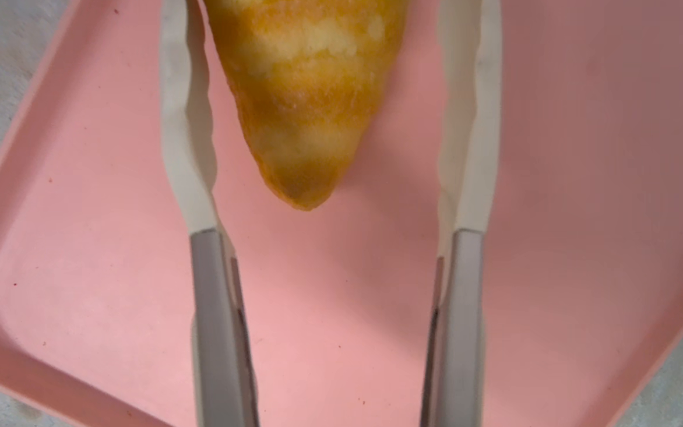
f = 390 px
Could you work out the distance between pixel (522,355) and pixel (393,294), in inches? Around 2.8in, point to point.
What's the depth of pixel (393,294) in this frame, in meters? Roughly 0.167m.
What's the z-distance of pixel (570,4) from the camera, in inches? Maybe 6.5in.
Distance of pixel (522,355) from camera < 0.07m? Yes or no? no
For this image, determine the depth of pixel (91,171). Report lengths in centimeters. Pixel (91,171) sits about 14.8cm away.
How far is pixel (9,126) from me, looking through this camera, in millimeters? The depth is 147mm.
